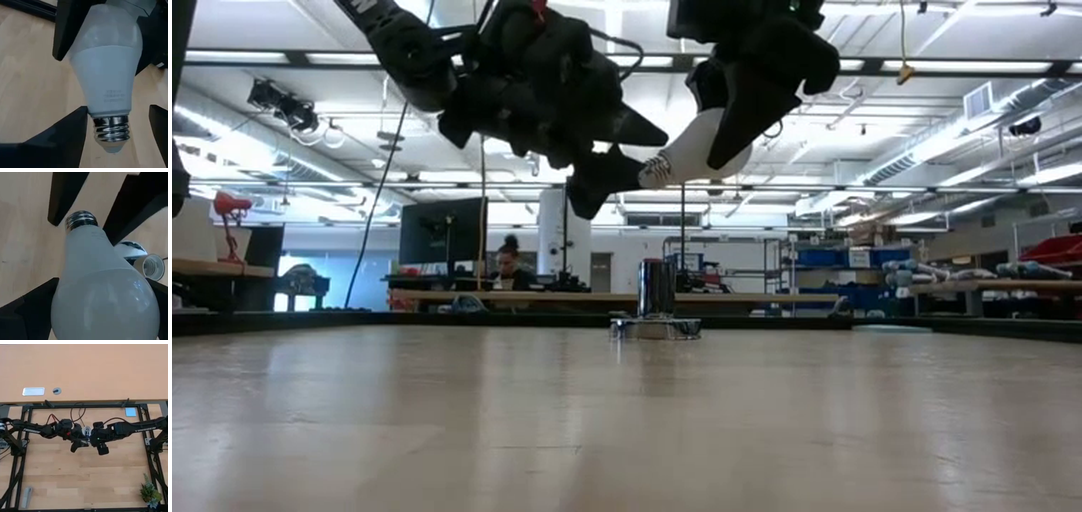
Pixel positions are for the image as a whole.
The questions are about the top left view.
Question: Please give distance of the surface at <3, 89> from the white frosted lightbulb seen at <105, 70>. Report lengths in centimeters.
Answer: 22.2 cm

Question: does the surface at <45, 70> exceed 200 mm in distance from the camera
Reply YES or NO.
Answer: YES

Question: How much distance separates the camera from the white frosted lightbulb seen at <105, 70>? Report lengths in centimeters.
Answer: 9.6 cm

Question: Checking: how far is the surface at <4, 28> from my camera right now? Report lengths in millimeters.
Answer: 371 mm

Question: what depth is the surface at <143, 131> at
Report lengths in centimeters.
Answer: 29.5 cm

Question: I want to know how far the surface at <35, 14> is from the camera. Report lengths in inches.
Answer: 17.7 in

